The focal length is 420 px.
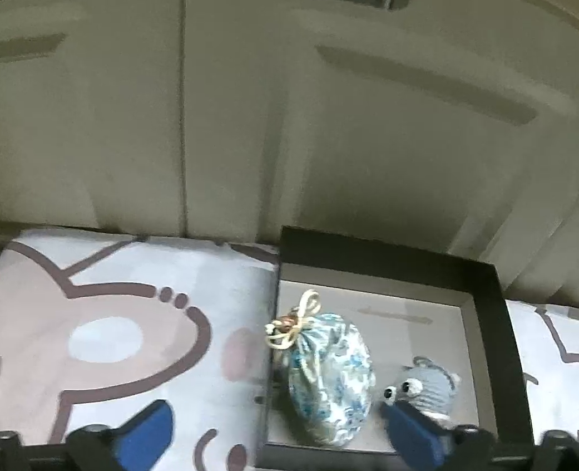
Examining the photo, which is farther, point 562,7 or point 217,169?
point 217,169

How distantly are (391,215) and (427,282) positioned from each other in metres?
0.074

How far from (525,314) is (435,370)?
176 millimetres

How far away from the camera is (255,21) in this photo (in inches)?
9.42

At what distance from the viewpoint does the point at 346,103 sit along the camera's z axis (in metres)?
0.286

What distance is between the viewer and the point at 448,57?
0.240 m

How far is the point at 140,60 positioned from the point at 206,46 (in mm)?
47

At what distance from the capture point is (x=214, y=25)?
0.783 ft

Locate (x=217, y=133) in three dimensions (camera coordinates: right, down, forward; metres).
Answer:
(-0.054, -0.079, 0.304)

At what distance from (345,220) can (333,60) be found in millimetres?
149

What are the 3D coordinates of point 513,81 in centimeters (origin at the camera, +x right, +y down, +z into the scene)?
(15.8, -11.5, 24.8)

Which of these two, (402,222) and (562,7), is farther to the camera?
(402,222)

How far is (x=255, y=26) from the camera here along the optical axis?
0.242m

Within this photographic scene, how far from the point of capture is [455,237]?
1.205 feet

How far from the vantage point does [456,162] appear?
1.006ft

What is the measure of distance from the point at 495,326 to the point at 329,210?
0.184 m

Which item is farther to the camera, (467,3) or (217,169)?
(217,169)

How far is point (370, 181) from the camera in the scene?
1.092 feet

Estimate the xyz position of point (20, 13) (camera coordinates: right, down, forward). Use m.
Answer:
(-0.183, -0.163, 0.209)

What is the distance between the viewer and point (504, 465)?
0.073m

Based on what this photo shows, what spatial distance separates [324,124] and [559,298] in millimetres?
364
